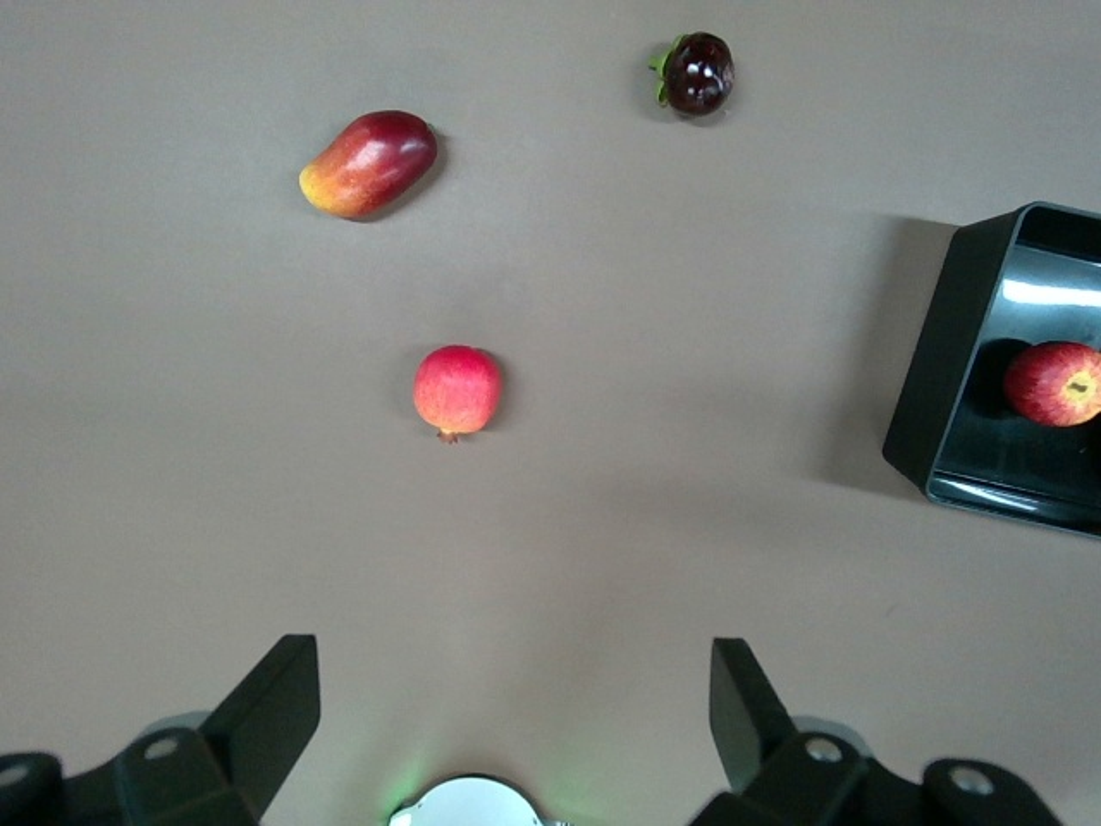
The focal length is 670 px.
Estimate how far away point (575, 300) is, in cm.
61.6
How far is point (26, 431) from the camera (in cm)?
65.6
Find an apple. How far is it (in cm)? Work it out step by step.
Pixel: (1053, 384)
Edges: (1051, 343), (1051, 427)
Size in pixels = 427 − 343 = 84 px
True size ≈ 7.2 cm
Distance = focal length × true size / size in pixels = 670 × 7.2 / 84 = 57.4 cm
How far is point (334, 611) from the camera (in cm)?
68.9
